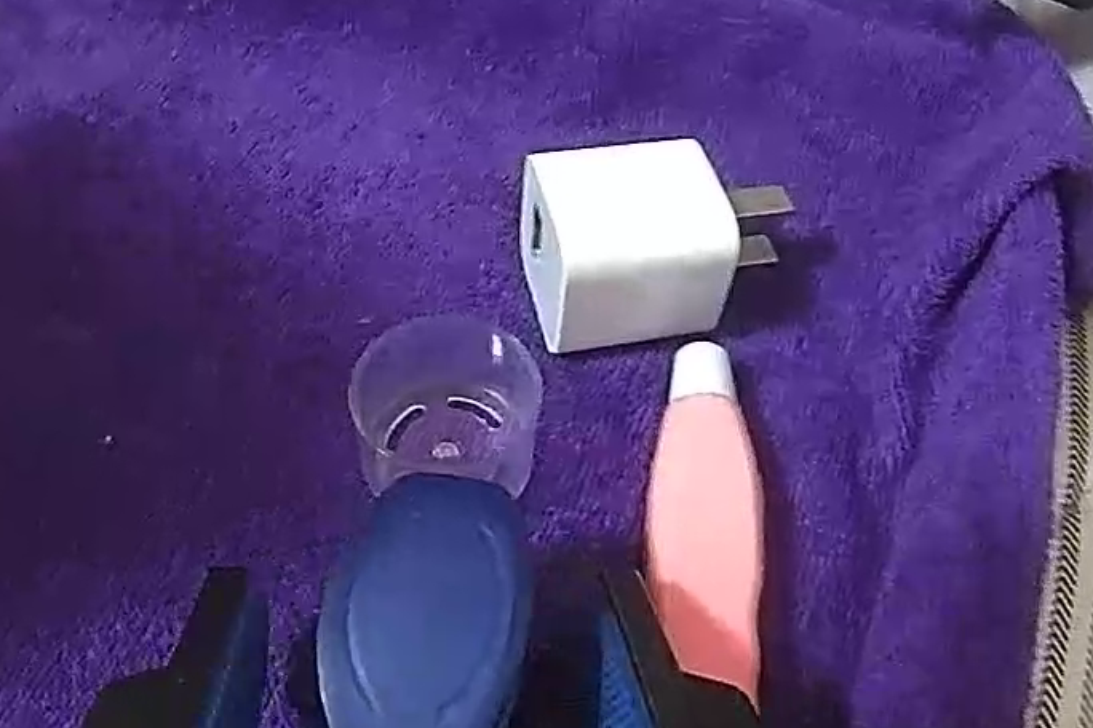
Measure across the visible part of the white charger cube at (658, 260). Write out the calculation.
True size ≈ 3.2 cm
Edges: (642, 142), (670, 338)
Size in the image = √((670 - 642)² + (338 - 142)²) = 198 px
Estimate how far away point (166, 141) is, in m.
0.199
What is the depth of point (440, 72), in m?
0.198
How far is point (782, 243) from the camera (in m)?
0.171
